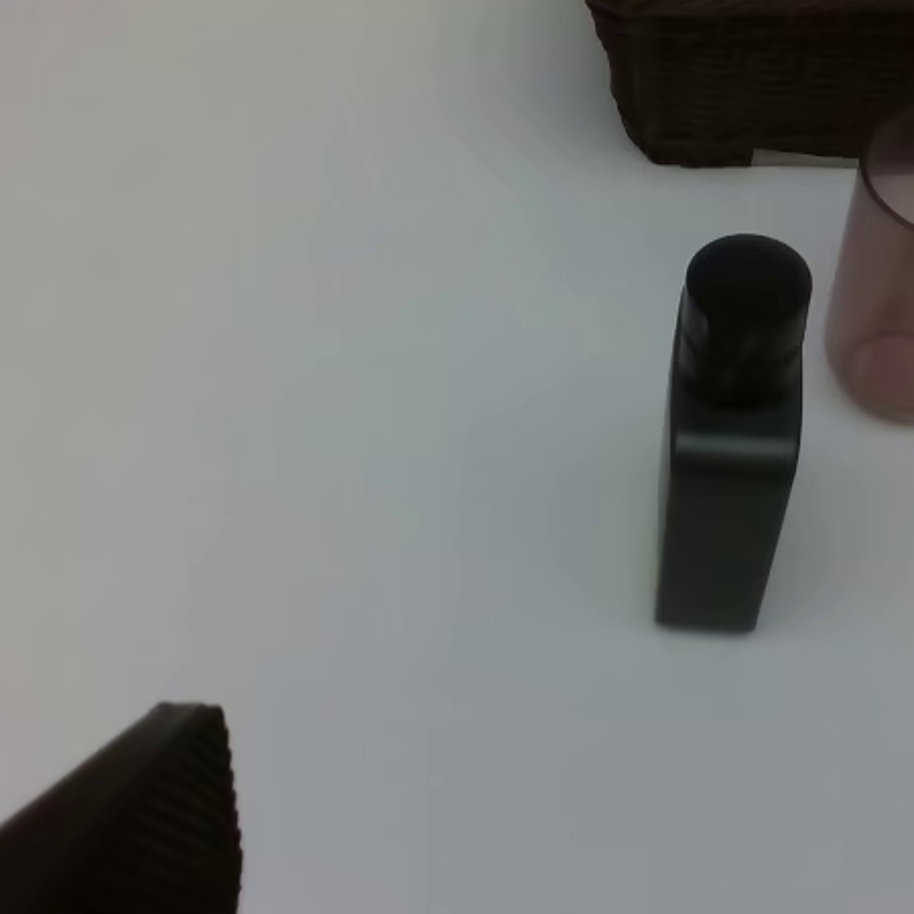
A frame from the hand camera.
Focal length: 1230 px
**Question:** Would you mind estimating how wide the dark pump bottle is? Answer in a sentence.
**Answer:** The dark pump bottle is approximately 0.034m in width.

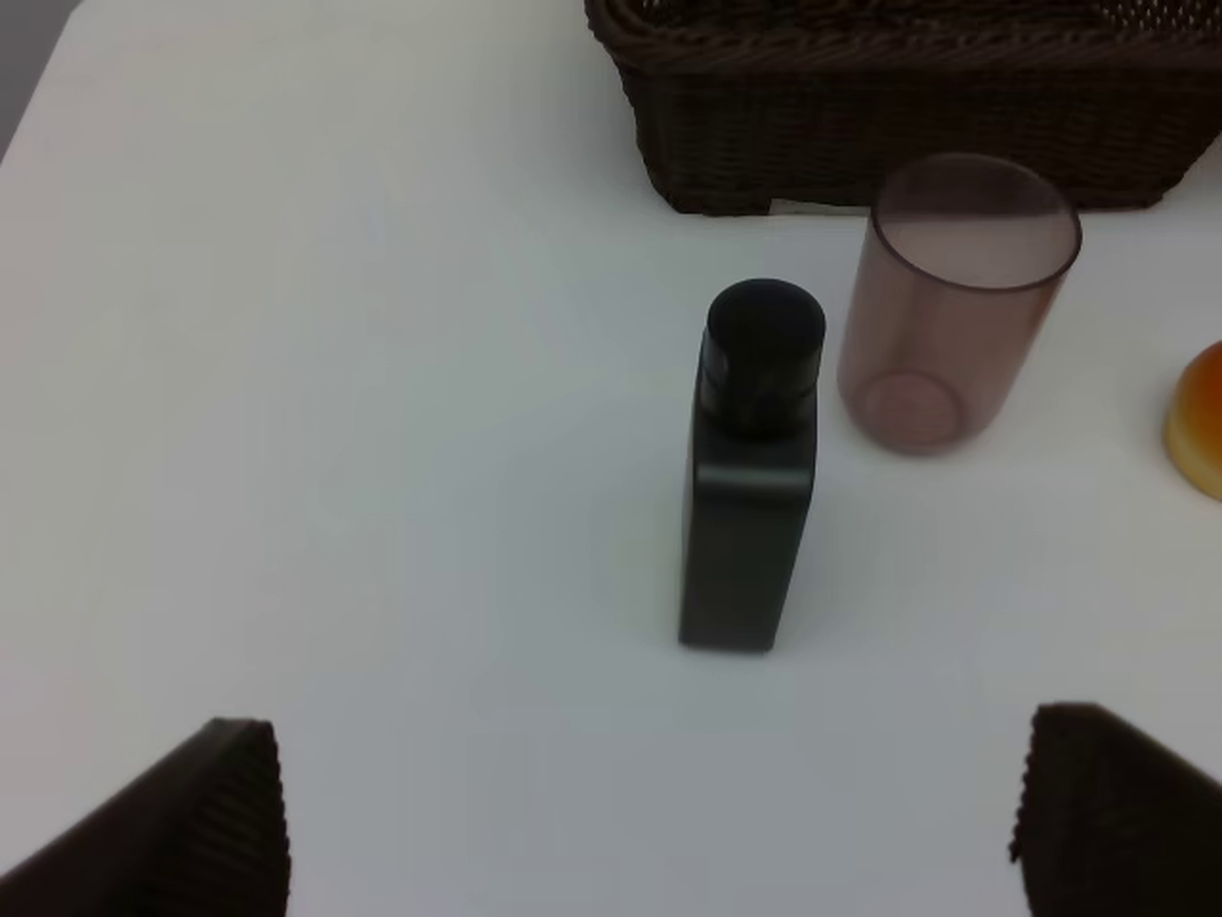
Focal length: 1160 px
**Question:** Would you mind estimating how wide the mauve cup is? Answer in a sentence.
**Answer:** The mauve cup is approximately 0.061m in width.

